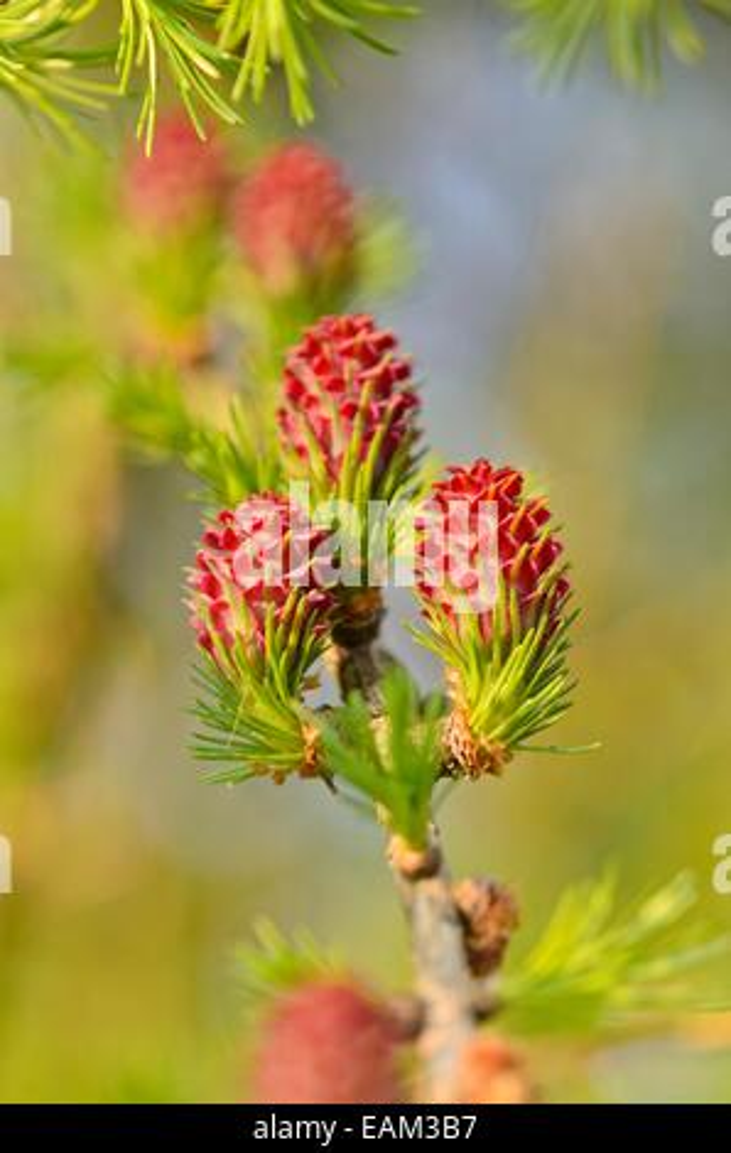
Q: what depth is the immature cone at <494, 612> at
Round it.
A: 17 cm
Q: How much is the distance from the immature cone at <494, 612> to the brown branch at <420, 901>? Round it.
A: 2 cm
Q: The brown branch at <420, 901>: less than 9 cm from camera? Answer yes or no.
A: No
